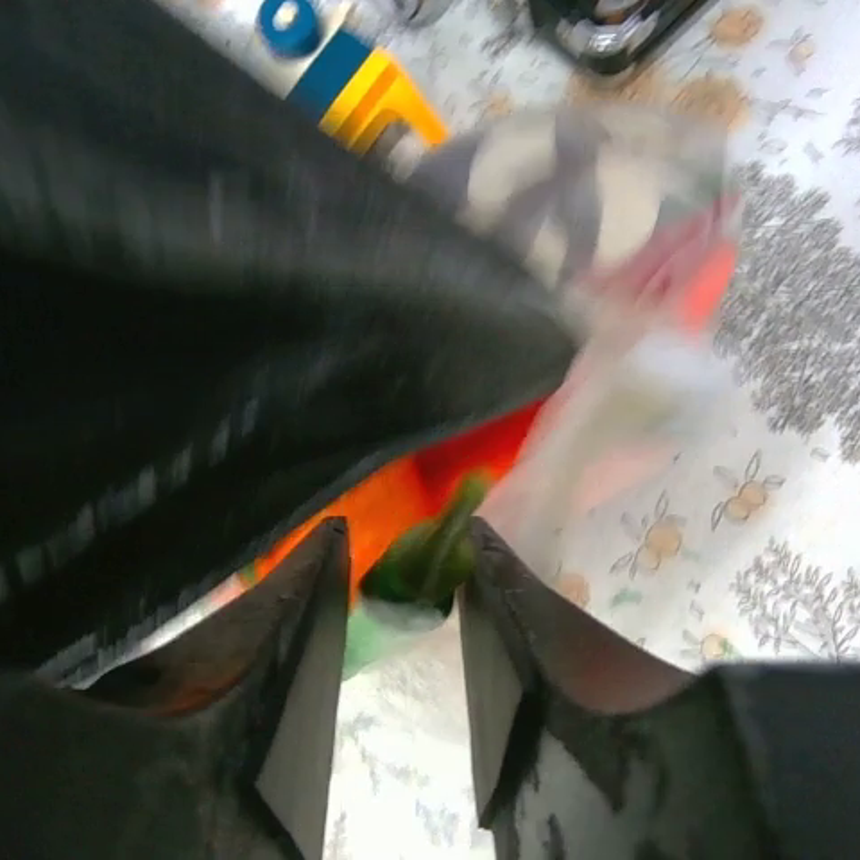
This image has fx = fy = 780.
[request] you're the gripper. is the bag at (58, 318) less than 5 inches from your fingertips?
[reply] Yes.
